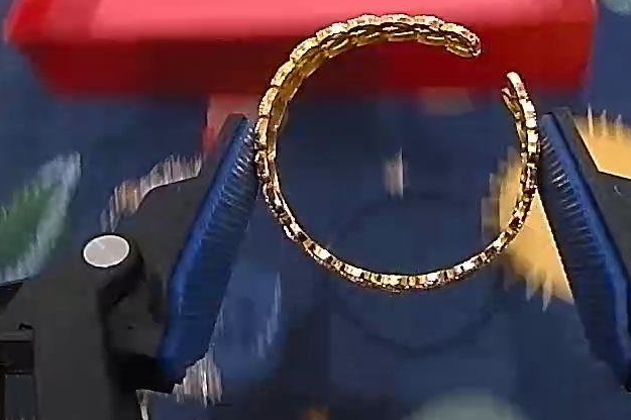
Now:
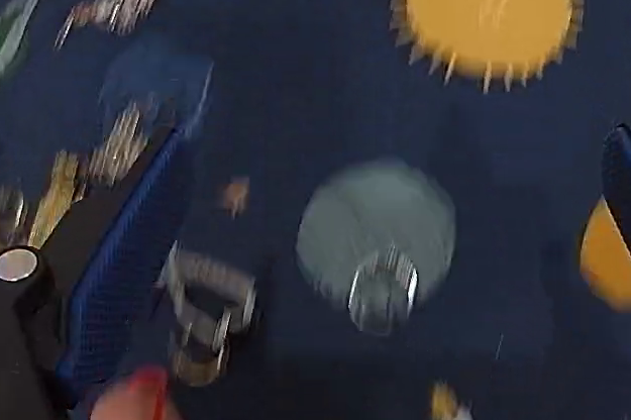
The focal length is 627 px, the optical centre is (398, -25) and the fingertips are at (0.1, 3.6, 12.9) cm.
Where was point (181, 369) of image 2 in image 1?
out of view
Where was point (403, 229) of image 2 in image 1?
out of view
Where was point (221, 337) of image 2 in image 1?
out of view
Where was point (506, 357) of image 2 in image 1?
out of view
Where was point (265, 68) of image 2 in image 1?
[341, 285]
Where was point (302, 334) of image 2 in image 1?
out of view
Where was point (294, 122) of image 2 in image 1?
[376, 349]
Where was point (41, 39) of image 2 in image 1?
[85, 219]
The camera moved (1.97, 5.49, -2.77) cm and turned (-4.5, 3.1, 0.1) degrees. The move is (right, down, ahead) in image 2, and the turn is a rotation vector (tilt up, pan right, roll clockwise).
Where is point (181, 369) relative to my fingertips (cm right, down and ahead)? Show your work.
In image 1: out of view, so can't triangulate
Depth ≈ 15.9 cm
Right of the camera ≈ -6.8 cm
Down from the camera ≈ 12.3 cm
Offset = (right, down, depth) - fingertips = (-6.8, 12.3, 15.9) - (0.1, 3.6, 12.9) = (-6.9, 8.7, 3.0) cm
Between the fingers? no
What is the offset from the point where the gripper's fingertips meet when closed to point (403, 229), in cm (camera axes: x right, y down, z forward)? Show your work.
In image 1: out of view, so can't triangulate
Depth ≈ 18.3 cm
Right of the camera ≈ 0.1 cm
Down from the camera ≈ 7.9 cm
Offset = (right, down, depth) - fingertips = (0.1, 7.9, 18.3) - (0.1, 3.6, 12.9) = (0.0, 4.3, 5.4) cm
Between the fingers? no
